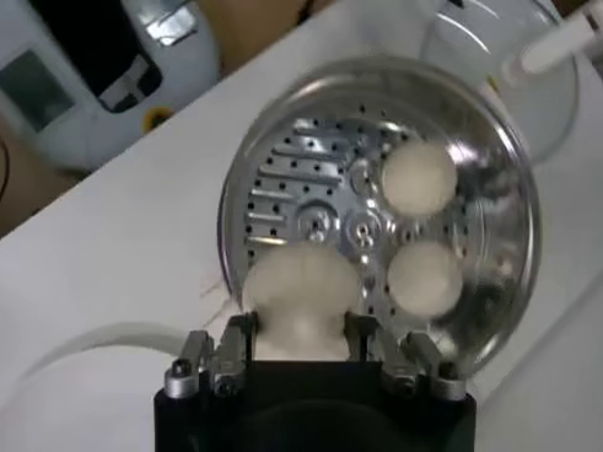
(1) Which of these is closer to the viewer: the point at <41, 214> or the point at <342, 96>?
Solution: Pretty sure it's the point at <342, 96>.
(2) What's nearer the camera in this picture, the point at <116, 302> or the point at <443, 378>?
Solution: The point at <443, 378> is closest.
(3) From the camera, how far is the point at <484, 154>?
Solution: It's about 41.1 cm away.
